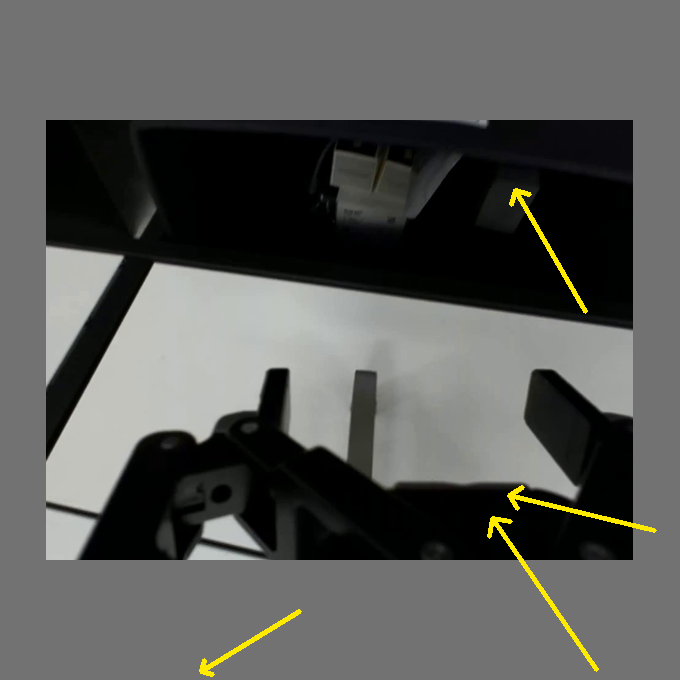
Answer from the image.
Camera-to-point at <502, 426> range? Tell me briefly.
About 10.3 inches from the camera.

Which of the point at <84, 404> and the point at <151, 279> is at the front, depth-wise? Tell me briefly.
Looks like the point at <84, 404>.

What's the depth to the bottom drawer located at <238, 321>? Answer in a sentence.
The depth is 11.7 inches.

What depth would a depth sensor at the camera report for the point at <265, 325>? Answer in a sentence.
I'd estimate 11.7 inches.

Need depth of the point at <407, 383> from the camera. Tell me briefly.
About 10.8 inches.

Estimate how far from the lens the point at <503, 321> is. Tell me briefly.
Close to 11.9 inches.

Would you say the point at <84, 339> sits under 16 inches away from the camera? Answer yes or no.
yes

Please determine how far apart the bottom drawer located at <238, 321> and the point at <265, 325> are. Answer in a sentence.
I'd say 0.7 inches.

